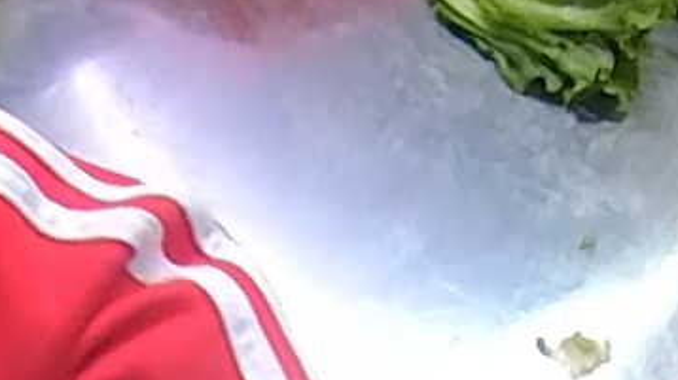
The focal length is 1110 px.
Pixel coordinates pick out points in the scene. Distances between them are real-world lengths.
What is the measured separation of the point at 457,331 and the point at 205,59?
27.6cm

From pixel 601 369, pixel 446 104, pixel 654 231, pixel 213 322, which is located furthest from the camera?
pixel 446 104

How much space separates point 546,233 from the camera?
607mm

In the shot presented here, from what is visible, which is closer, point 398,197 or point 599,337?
point 599,337

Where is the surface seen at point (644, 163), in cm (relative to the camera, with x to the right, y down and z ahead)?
(18.4, -1.6, 65.2)

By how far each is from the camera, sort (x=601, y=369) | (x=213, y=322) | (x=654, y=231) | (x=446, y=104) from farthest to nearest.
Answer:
(x=446, y=104) > (x=654, y=231) > (x=601, y=369) > (x=213, y=322)

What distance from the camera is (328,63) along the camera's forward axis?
0.718 meters

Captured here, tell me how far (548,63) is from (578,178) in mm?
90

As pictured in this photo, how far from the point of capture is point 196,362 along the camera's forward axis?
0.236 meters

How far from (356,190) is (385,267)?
0.062m

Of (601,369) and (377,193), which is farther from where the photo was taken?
(377,193)

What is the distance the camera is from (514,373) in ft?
1.812

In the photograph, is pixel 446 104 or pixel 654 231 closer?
pixel 654 231

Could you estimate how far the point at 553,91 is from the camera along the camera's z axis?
0.688 meters

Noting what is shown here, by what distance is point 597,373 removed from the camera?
0.539 m

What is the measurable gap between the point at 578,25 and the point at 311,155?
0.615 feet

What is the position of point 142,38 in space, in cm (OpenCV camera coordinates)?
(-13.0, -10.2, 76.9)

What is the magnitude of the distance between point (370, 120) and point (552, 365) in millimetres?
204

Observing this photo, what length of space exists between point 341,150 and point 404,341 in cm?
13.4

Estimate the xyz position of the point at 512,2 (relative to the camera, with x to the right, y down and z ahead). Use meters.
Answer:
(0.112, -0.122, 0.712)

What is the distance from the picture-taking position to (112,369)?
0.755 ft

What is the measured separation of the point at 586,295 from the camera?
1.866 feet

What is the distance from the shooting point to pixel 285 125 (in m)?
0.670
